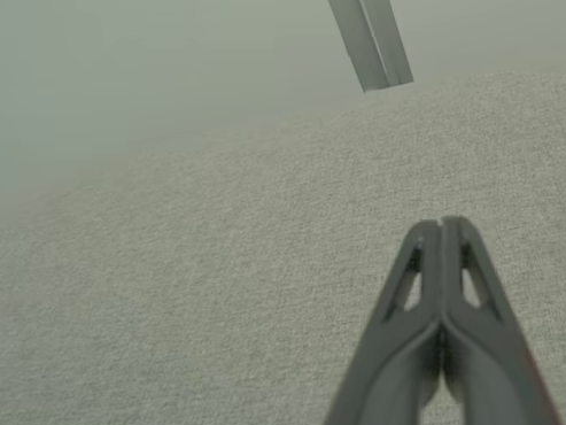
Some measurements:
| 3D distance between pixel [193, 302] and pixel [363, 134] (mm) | 155 |
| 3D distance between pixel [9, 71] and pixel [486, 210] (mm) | 832 |
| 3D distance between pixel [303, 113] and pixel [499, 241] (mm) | 262 |
